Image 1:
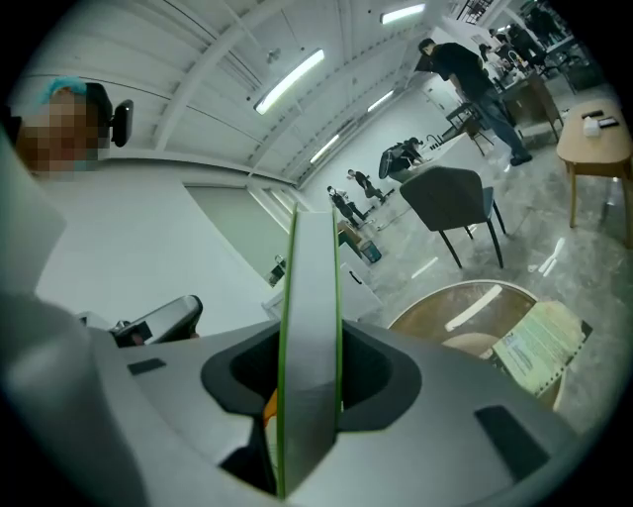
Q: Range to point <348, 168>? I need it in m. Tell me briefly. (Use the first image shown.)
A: Around 4.45 meters.
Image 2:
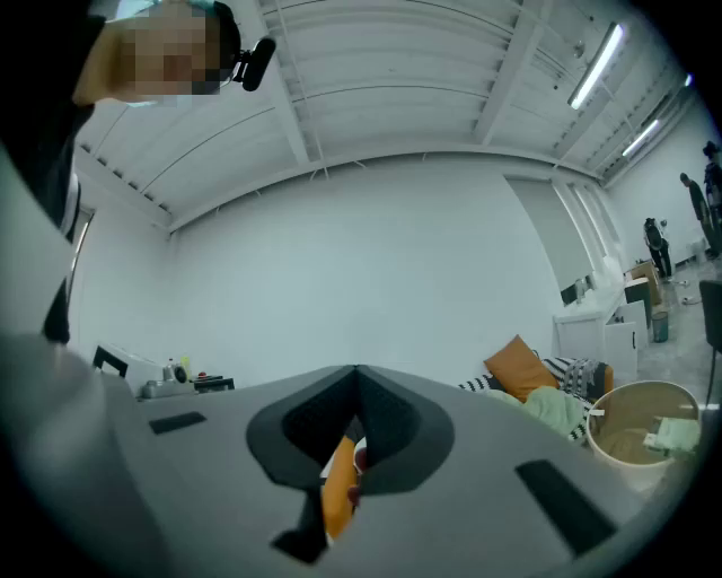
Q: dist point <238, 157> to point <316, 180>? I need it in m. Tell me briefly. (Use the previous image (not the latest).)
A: Roughly 2.95 meters.
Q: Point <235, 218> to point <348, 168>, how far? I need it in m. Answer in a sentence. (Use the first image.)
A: They're about 3.98 meters apart.
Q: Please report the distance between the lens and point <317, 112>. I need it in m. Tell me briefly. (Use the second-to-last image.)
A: Somewhere near 2.70 meters.
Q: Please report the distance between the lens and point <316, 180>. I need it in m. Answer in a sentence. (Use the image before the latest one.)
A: The depth is 4.81 meters.
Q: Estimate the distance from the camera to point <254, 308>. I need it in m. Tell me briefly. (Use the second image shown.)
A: 1.22 meters.
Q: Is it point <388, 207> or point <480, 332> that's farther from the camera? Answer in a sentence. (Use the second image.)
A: Point <388, 207> sits farther back.
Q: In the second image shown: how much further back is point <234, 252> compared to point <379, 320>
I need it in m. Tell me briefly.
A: Approximately 0.23 meters.
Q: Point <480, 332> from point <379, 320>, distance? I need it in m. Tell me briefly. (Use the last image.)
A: approx 0.76 meters
